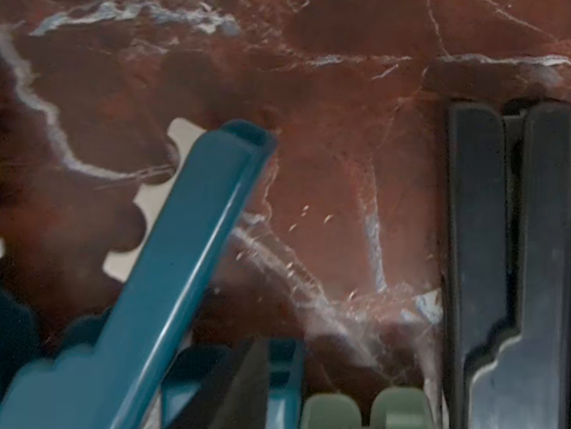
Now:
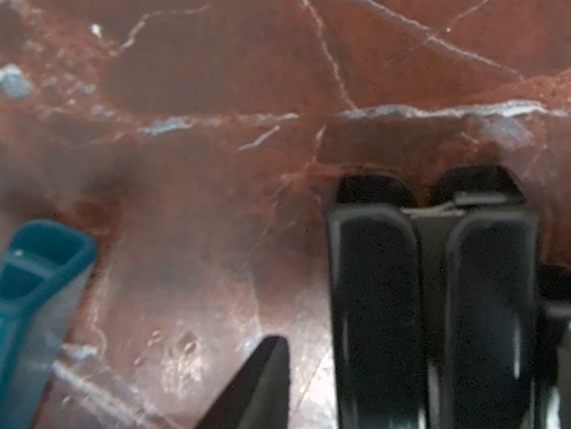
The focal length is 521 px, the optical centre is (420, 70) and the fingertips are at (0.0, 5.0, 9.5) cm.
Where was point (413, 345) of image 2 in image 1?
[499, 198]
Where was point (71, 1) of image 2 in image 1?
out of view
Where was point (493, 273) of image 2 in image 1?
[553, 145]
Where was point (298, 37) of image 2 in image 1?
[414, 6]
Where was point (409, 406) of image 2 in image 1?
[496, 238]
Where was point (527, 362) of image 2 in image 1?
out of view
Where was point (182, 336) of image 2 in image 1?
[324, 210]
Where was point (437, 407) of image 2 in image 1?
[514, 242]
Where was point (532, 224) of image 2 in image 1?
out of view
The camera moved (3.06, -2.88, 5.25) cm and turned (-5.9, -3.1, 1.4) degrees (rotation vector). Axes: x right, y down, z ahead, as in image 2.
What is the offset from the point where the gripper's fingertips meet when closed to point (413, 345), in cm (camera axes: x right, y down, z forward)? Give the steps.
Same point in image 1: (499, 198)
Lens distortion: small
Corrected for the turn = (499, 198) rotated by (5.9, 3.1, -1.4) degrees = (529, 141)
Parallax in y = 141 − 345 = -204 px
Pixels from centre = 141 − 70 = 71 px
Depth = (focal length × move down − pixels from centre × move ahead) ÷ parallax = (521 × (-2.88) − 71 × 5.25) ÷ (-204) = (-1500.48 − 372.75) ÷ (-204) = -1873.23 ÷ (-204) = 9.2 cm
Right of the camera ≈ -0.1 cm
Down from the camera ≈ 4.5 cm
Offset = (right, down, depth) − fingertips = (-0.1, 4.5, 9.2) − (0.0, 5.0, 9.5) = (-0.1, -0.5, -0.3) cm
Between the fingers? yes
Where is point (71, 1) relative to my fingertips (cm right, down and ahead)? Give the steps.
Same point in image 1: out of view, so can't triangulate
Depth ≈ 10.0 cm
Right of the camera = (x − centre x) × depth ÷ focal length = (71 − 420) × 10.0 ÷ 521 = -6.7 cm
Down from the camera = (y − centre y) × depth ÷ focal length = (1 − 70) × 10.0 ÷ 521 = -1.3 cm
Offset = (right, down, depth) − fingertips = (-6.7, -1.3, 10.0) − (0.0, 5.0, 9.5) = (-6.7, -6.3, 0.5) cm
Between the fingers? no
